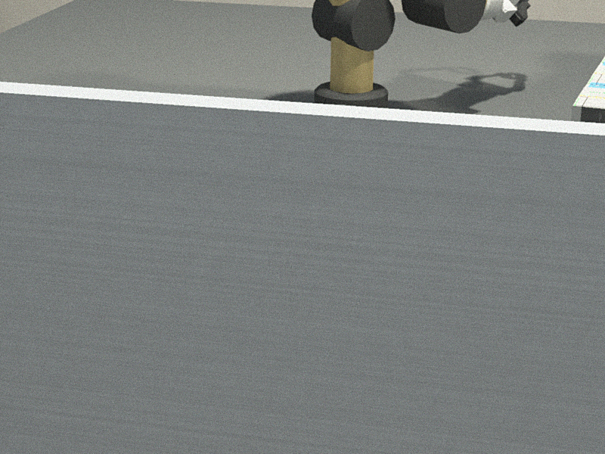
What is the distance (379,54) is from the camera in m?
2.004

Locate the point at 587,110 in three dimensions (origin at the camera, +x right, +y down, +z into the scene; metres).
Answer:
(0.198, -0.081, 0.893)

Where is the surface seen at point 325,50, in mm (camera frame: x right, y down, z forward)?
(36, -278, 2030)

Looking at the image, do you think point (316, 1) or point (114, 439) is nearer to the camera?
point (114, 439)

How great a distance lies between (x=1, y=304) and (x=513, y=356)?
0.269 meters

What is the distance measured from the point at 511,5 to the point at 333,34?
26.7 centimetres

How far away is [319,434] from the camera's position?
665 mm

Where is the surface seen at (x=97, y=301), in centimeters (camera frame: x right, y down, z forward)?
(-10.6, 3.9, 66.8)

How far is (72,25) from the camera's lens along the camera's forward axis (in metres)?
2.191

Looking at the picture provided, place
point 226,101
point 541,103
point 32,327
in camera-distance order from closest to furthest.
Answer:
point 226,101, point 32,327, point 541,103

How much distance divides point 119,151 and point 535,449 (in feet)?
0.833

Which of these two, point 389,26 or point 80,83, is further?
point 80,83

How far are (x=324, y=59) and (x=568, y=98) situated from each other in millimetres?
399

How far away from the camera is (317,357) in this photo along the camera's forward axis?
65.1 cm

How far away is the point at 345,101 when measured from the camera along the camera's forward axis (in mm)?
1615

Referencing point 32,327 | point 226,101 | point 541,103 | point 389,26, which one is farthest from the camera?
point 541,103

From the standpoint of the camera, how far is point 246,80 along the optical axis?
1835 millimetres

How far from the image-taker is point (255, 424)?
2.203 feet

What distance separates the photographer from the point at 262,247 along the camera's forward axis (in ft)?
2.090

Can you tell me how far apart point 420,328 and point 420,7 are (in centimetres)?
102.4

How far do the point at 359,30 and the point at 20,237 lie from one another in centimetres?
97.7

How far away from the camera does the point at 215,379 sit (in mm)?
668
